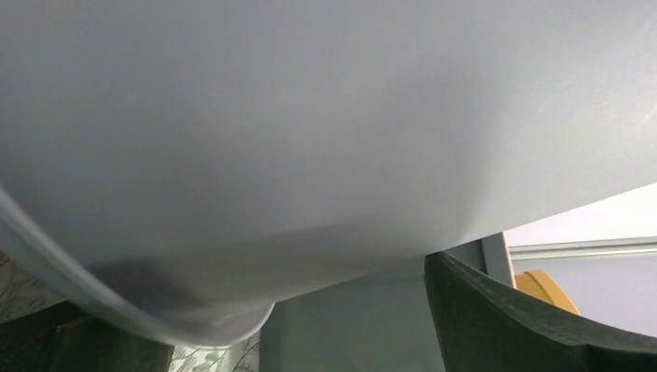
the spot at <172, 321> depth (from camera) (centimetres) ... 9.3
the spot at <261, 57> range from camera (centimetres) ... 6.4
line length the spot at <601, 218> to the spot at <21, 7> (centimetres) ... 109.0
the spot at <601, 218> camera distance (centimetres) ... 91.9
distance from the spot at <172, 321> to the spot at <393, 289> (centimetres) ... 19.5
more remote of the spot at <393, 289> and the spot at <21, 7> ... spot at <393, 289>
